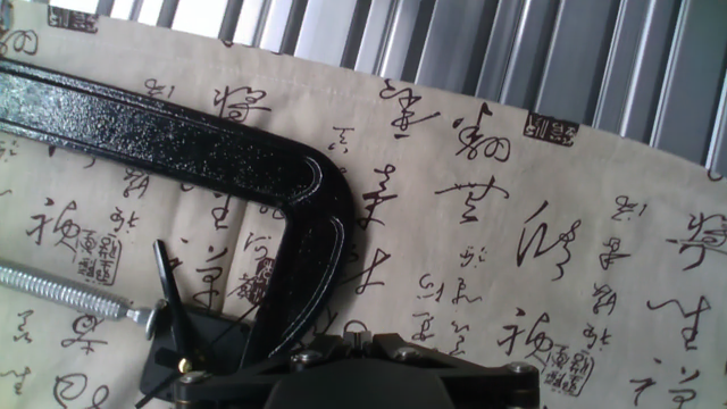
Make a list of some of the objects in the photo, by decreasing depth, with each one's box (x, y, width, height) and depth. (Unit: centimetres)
- corrugated metal panel: [51, 0, 676, 174]; 33.1 cm
- black metal C-clamp: [0, 60, 353, 338]; 31.1 cm

